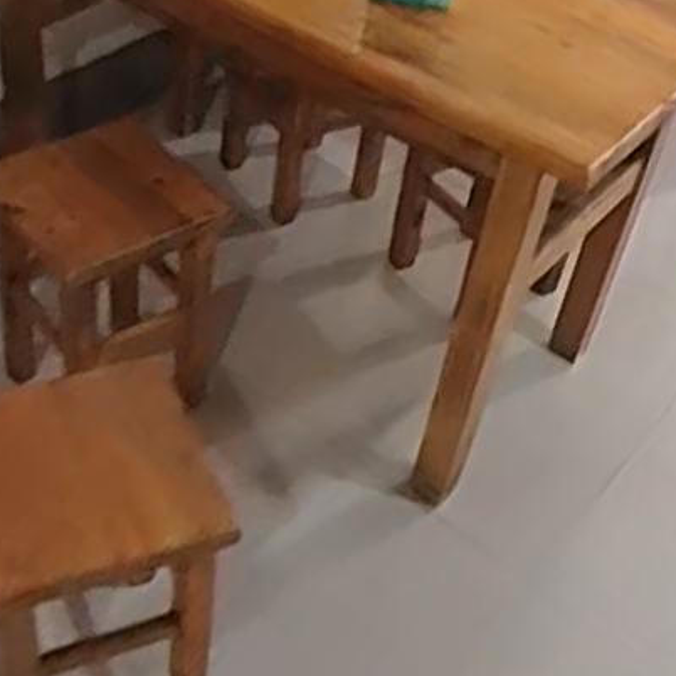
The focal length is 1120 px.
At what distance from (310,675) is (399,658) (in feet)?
0.40

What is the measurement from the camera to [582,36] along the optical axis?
5.139 ft

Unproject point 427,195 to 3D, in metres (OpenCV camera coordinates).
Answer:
(0.174, -0.277, 2.169)

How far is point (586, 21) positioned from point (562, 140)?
0.18 metres

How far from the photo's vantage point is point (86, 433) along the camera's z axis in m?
1.31

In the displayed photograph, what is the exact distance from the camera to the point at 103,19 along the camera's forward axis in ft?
6.97

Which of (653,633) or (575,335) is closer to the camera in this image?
(653,633)

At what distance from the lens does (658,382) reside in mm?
2053

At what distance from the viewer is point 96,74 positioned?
2261 mm

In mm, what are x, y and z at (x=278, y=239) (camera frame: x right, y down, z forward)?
(-118, -194, 2182)

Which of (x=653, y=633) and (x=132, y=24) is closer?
(x=653, y=633)

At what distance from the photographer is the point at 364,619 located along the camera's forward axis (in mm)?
1569

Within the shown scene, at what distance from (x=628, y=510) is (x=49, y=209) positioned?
38.26 inches

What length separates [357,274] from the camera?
2301 millimetres

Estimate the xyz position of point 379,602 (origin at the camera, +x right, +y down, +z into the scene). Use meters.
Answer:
(0.056, 0.366, 1.593)

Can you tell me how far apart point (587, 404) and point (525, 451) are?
0.551 feet

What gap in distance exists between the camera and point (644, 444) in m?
1.80

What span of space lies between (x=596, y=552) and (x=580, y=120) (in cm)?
62.1

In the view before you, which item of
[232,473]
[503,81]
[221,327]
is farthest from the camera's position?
[221,327]

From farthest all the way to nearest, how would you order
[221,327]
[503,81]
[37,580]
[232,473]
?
1. [221,327]
2. [232,473]
3. [503,81]
4. [37,580]

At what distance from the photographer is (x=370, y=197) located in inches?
93.56

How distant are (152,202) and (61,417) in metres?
0.47

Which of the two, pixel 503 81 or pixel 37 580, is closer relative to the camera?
pixel 37 580
